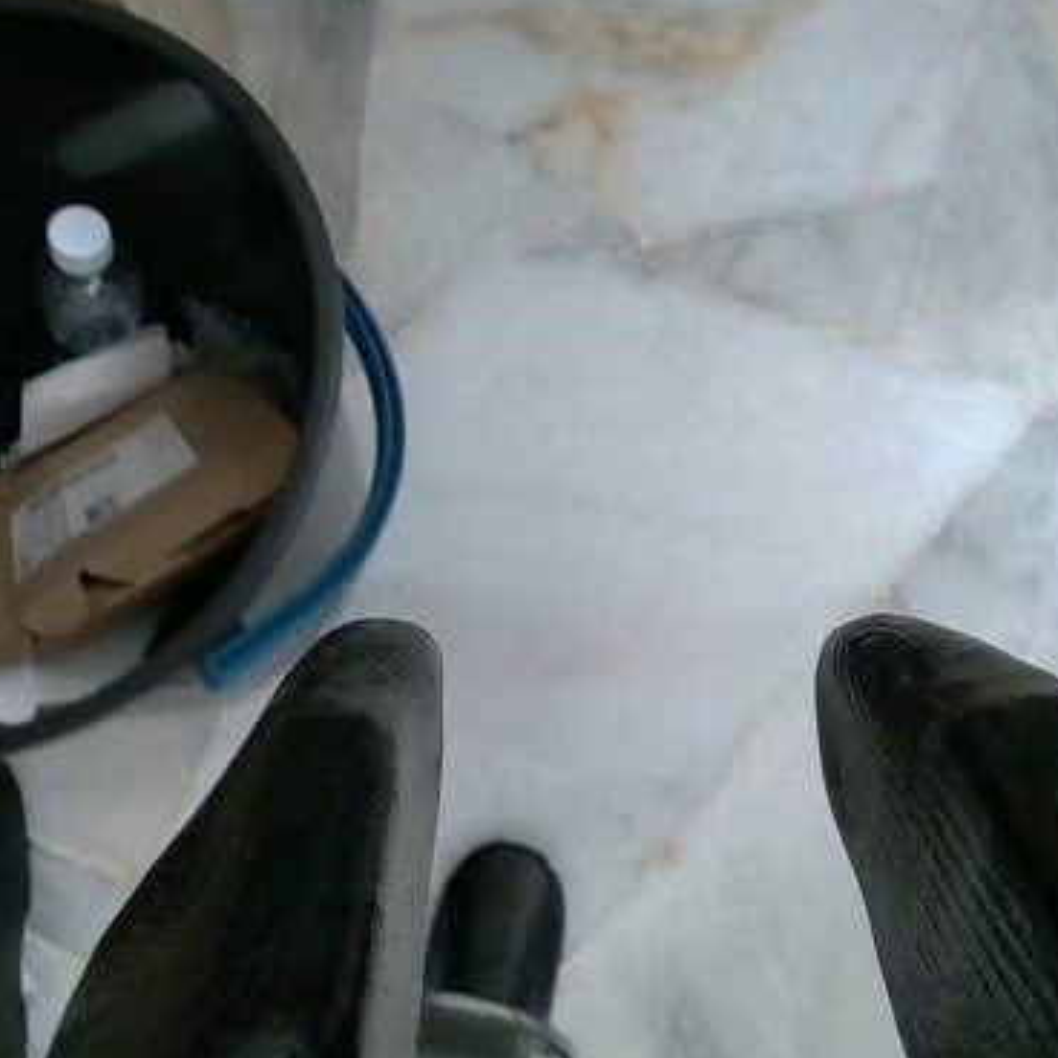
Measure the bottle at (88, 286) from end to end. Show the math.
Physical span ≈ 6.6 cm
Edge pixels: (62, 208), (109, 347)
Span in the image = √((109 - 62)² + (347 - 208)²) = 147 px
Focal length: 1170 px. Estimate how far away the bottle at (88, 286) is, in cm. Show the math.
Depth = focal length × physical span / span in the image = 1170 × 6.6 / 147 = 52.5 cm
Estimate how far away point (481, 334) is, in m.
0.668
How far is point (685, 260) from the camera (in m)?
0.666
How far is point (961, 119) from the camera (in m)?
0.665
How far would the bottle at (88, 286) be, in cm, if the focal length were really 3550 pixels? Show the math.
Depth = focal length × physical span / span in the image = 3550 × 6.6 / 147 = 159.4 cm
